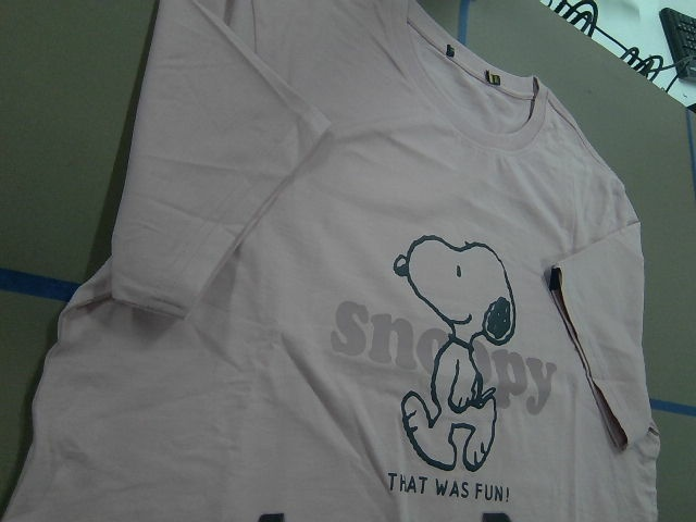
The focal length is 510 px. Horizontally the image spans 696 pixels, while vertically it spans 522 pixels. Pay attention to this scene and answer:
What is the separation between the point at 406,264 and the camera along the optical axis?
36.3 centimetres

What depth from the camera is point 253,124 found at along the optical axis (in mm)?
321

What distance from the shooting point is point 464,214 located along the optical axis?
1.329ft

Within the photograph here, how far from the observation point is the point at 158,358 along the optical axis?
0.262m

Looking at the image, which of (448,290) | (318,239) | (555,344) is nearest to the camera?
(318,239)

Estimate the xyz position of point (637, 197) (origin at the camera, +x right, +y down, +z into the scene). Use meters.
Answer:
(0.318, -0.073, 0.555)

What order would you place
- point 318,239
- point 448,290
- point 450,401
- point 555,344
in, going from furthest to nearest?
point 555,344
point 448,290
point 450,401
point 318,239

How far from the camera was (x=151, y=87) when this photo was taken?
29.3 centimetres

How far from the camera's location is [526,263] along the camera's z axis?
0.431m

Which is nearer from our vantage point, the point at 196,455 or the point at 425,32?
the point at 196,455

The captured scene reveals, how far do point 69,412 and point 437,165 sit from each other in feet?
0.980

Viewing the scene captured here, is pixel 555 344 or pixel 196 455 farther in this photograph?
pixel 555 344

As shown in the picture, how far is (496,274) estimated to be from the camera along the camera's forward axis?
1.342 feet

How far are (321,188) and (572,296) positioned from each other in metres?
0.255

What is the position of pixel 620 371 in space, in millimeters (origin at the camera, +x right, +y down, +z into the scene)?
(245, 97, 455)

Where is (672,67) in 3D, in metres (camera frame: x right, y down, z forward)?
(0.596, -0.361, 0.924)

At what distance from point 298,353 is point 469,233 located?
0.587ft

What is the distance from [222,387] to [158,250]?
0.081m

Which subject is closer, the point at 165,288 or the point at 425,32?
the point at 165,288

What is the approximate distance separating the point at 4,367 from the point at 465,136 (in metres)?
0.357

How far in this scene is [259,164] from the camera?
31.7 cm

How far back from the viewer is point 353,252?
34.0 cm

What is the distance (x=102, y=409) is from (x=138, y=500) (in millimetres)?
47
